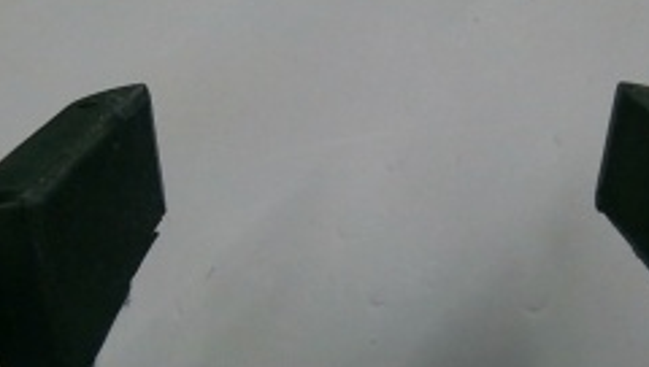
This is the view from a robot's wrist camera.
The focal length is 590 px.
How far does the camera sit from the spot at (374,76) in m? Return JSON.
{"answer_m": 0.189}
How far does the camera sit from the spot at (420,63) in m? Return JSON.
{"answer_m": 0.187}
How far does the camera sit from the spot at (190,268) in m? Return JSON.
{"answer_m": 0.166}
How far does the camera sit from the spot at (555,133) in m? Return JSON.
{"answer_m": 0.156}
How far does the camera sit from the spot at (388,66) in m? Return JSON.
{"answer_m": 0.191}
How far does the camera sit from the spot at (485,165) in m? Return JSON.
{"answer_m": 0.157}
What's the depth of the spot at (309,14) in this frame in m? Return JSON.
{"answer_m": 0.219}
